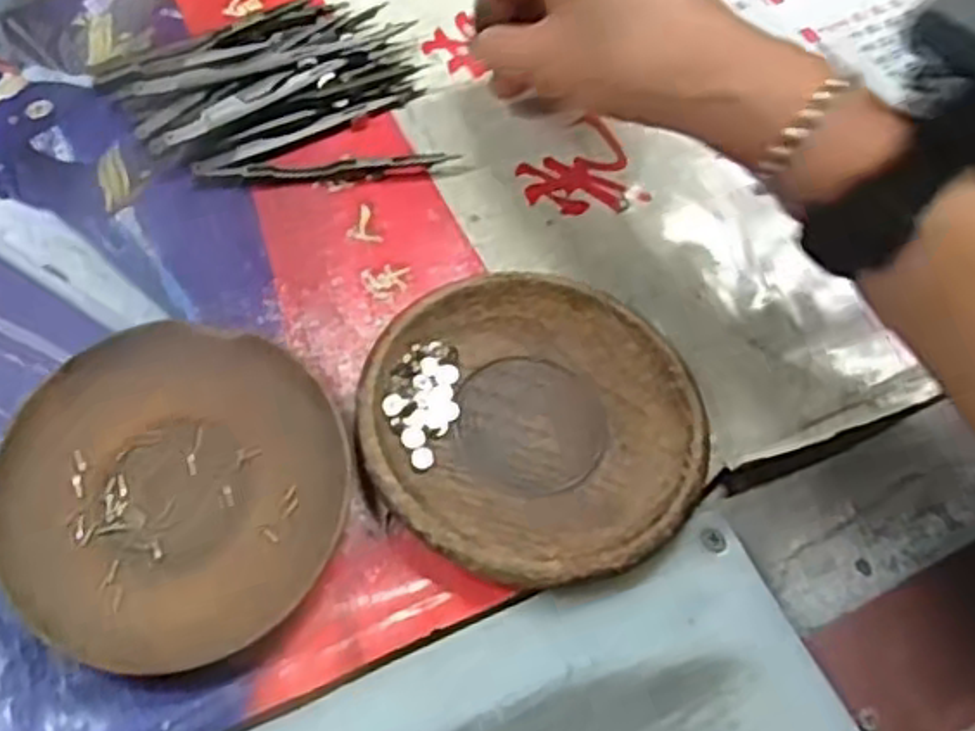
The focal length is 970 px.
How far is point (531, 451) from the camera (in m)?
0.331
